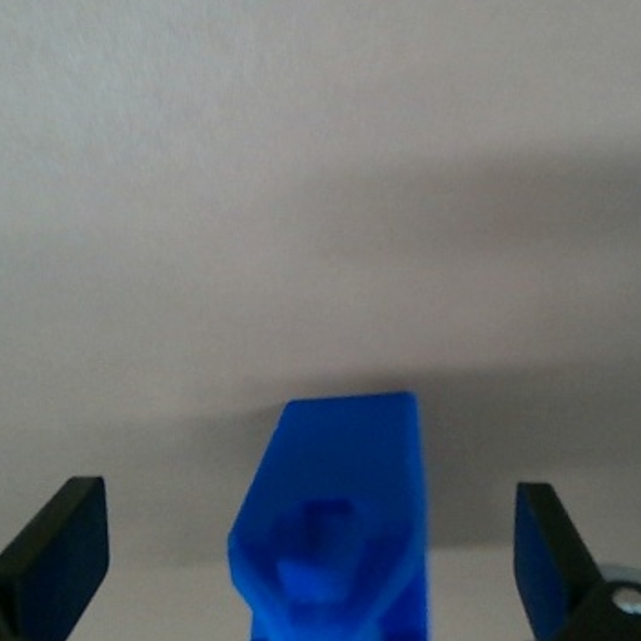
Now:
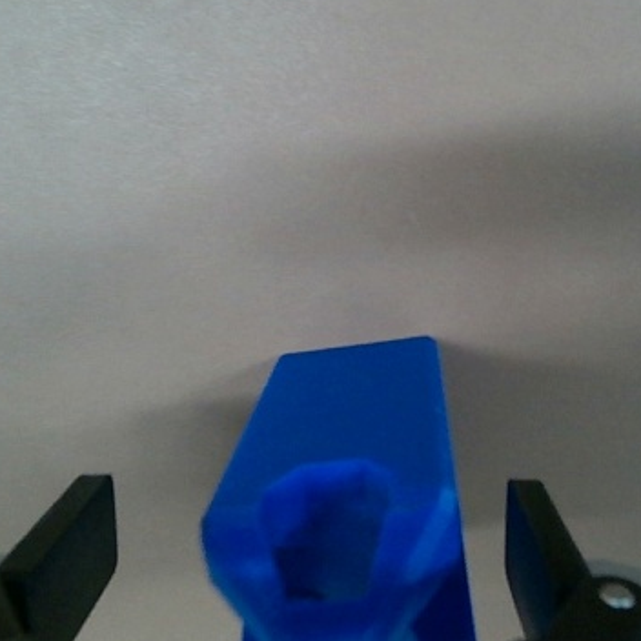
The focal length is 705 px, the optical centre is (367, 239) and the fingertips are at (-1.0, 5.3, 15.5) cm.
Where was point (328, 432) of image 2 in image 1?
[329, 467]
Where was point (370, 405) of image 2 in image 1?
[361, 446]
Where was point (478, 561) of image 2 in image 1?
[445, 574]
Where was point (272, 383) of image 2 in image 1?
[281, 426]
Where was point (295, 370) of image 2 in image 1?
[300, 417]
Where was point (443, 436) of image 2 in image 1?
[415, 476]
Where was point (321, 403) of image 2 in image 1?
[324, 441]
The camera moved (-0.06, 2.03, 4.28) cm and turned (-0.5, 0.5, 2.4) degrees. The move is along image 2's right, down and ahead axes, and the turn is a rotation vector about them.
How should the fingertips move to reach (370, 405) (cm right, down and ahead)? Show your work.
Match in image 1: (361, 446)
Lens distortion: small
Without the rotation = (361, 446) rotated by (0.5, -0.5, -2.4) degrees = (363, 440)
Parallax in y = 440 - 405 = 35 px
Pixels from centre = 440 - 239 = 201 px
Depth = (focal length * move down - pixels from centre * move ahead) / parallax = (705 * 2.03 - 201 * 4.28) / 35 = (1431.15 - 860.28) / 35 = 570.87 / 35 = 16.3 cm
Right of the camera = (x - centre x) * depth / focal length = (370 - 367) * 16.3 / 705 = 0.1 cm
Down from the camera = (y - centre y) * depth / focal length = (405 - 239) * 16.3 / 705 = 3.8 cm
Offset = (right, down, depth) - fingertips = (0.1, 3.8, 16.3) - (-1.0, 5.3, 15.5) = (1.1, -1.5, 0.8) cm
If I closed now, would that point be between the fingertips? maybe
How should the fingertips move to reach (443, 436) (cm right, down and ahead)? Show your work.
Match in image 1: (415, 476)
Lens distortion: small
Without the rotation = (415, 476) rotated by (0.5, -0.5, -2.4) degrees = (418, 467)
Parallax in y = 467 - 436 = 31 px
Pixels from centre = 467 - 239 = 228 px
Depth = (focal length * move down - pixels from centre * move ahead) / parallax = (705 * 2.03 - 228 * 4.28) / 31 = (1431.15 - 975.84) / 31 = 455.31 / 31 = 14.7 cm
Right of the camera = (x - centre x) * depth / focal length = (443 - 367) * 14.7 / 705 = 1.6 cm
Down from the camera = (y - centre y) * depth / focal length = (436 - 239) * 14.7 / 705 = 4.1 cm
Offset = (right, down, depth) - fingertips = (1.6, 4.1, 14.7) - (-1.0, 5.3, 15.5) = (2.6, -1.2, -0.8) cm
If I closed now, would that point be between the fingertips? maybe
